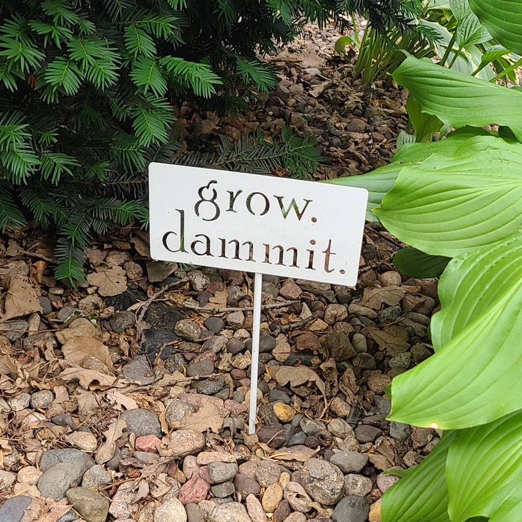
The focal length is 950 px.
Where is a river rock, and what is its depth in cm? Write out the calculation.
Position in the image: (322, 480)
Edges: (306, 461), (338, 499)
Apparent size = sqrt((338 - 306)^2 + (499 - 461)^2) = 50 px
True size: about 5.9 cm
Distance = focal length * true size / apparent size = 950 * 5.9 / 50 = 112.1 cm
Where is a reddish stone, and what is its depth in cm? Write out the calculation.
Position in the image: (194, 490)
Edges: (181, 501), (205, 480)
Apparent size = sqrt((205 - 181)^2 + (501 - 480)^2) = 32 px
True size: about 3.8 cm
Distance = focal length * true size / apparent size = 950 * 3.8 / 32 = 112.8 cm
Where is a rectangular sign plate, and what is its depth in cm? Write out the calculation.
Position in the image: (257, 222)
Edges: (150, 206), (361, 238)
Apparent size = sqrt((361 - 150)^2 + (238 - 206)^2) = 213 px
True size: about 24.0 cm
Distance = focal length * true size / apparent size = 950 * 24.0 / 213 = 107.0 cm
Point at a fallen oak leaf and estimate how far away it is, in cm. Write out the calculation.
Position in the image: (203, 419)
Edges: (171, 425), (228, 413)
Apparent size = sqrt((228 - 171)^2 + (425 - 413)^2) = 58 px
True size: about 7.2 cm
Distance = focal length * true size / apparent size = 950 * 7.2 / 58 = 117.9 cm
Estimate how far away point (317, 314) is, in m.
1.379
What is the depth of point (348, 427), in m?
1.204
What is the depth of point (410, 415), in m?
0.911
